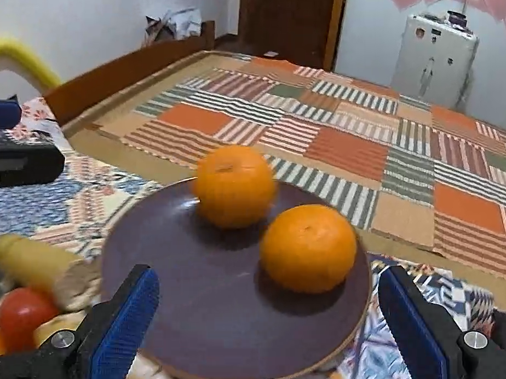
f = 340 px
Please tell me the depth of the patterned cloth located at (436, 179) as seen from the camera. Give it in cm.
72.6 centimetres
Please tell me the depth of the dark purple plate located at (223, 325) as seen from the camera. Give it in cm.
20.5 centimetres
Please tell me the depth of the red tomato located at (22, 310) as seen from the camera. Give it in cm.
15.0 centimetres
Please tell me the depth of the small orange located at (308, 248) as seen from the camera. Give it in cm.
20.8 centimetres
